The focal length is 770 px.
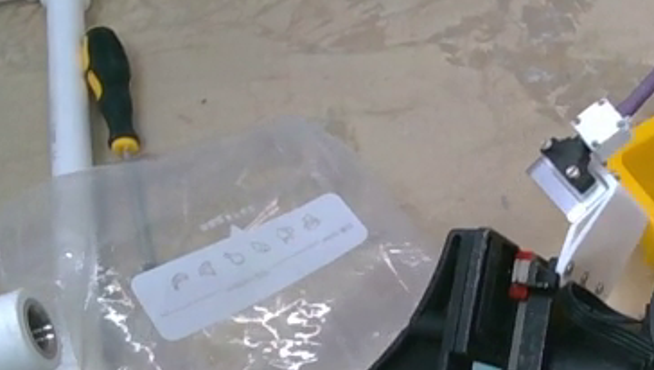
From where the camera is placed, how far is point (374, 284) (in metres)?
0.497

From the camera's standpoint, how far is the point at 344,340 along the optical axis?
0.481m

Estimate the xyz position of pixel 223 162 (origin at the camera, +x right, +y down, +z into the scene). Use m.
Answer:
(-0.069, -0.014, 0.566)

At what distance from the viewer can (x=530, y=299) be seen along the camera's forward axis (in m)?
0.296

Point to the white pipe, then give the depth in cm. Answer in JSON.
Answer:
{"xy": [60, 60], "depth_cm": 60.0}

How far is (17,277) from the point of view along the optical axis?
548mm

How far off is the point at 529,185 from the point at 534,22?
14.3 centimetres

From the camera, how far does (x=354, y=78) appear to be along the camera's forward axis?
0.584 metres

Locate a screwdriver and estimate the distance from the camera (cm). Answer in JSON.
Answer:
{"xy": [112, 92], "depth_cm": 58.6}

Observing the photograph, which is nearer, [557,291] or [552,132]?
[557,291]

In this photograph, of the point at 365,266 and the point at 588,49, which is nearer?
the point at 365,266

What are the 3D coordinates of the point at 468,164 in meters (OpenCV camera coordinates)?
(0.098, -0.014, 0.529)

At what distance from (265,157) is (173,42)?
13.2 cm

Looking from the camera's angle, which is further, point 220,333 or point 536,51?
point 536,51

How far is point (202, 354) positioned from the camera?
0.495 m

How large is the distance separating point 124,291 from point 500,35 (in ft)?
1.053

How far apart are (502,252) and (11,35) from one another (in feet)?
1.627

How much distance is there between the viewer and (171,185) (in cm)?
56.3

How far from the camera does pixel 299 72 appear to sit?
596 mm
